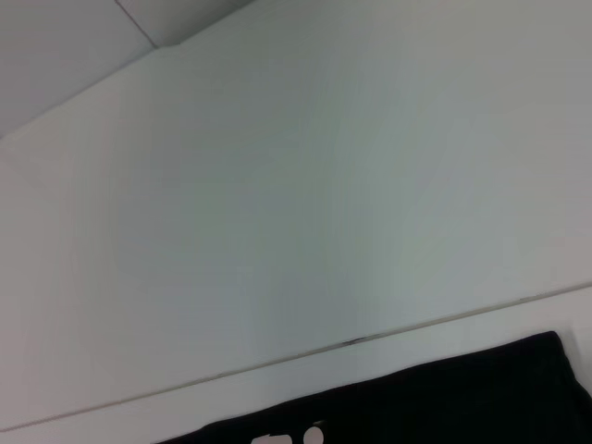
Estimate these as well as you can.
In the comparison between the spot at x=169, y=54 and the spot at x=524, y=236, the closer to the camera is the spot at x=524, y=236.
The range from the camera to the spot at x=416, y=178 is 45 centimeters.
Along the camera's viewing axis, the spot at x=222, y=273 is 50 centimeters out.
